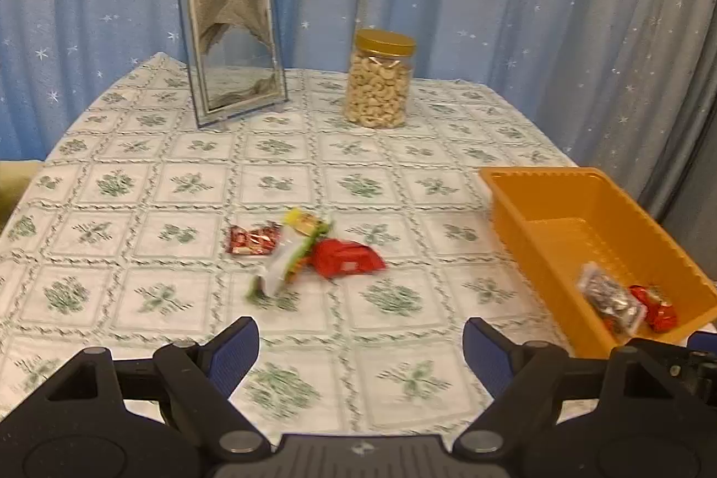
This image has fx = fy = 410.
Measure the width of the small red foil candy at (333, 256) from the image.
(a) 6.2 centimeters
(b) 3.0 centimeters
(c) 8.8 centimeters
(d) 4.3 centimeters
-> (b)
What is the longest measurement of the small red foil candy at (333, 256)?
(a) 3.1 centimeters
(b) 5.7 centimeters
-> (b)
The shiny red wrapper at (257, 242) from the orange tray at (557, 220), distance?
(a) 36.9 centimeters
(b) 9.6 centimeters
(c) 18.8 centimeters
(d) 4.9 centimeters
-> (a)
